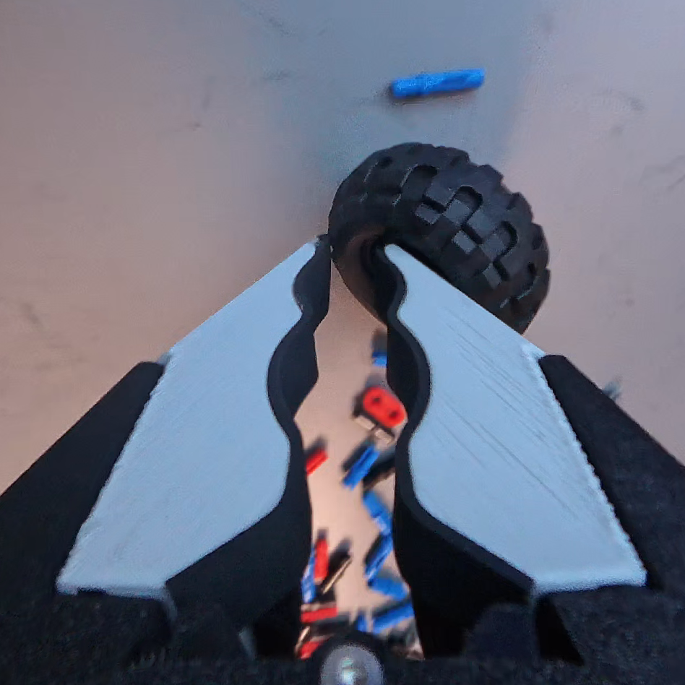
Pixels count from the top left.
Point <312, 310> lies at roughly 12 centimeters from the camera.
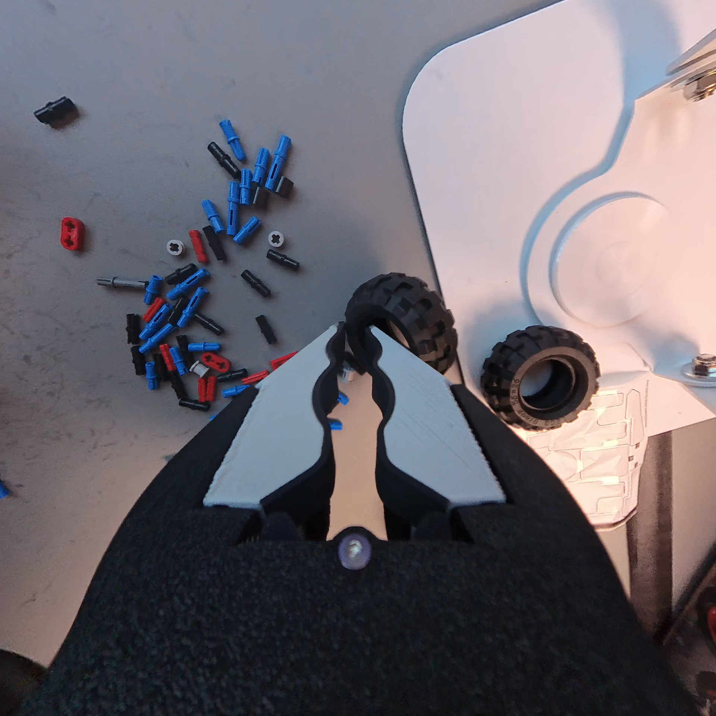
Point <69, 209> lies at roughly 15 centimeters from the camera.
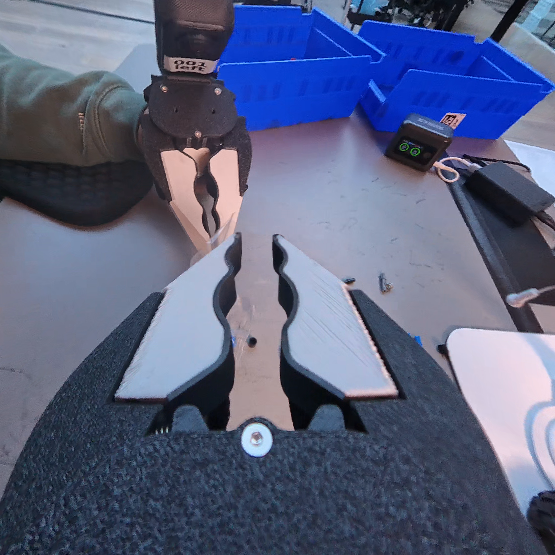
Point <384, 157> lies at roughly 46 centimeters from the camera.
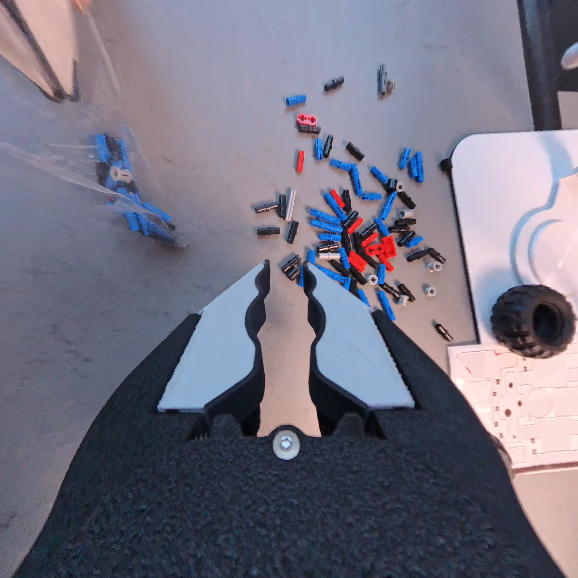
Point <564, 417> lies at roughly 20 centimeters from the camera.
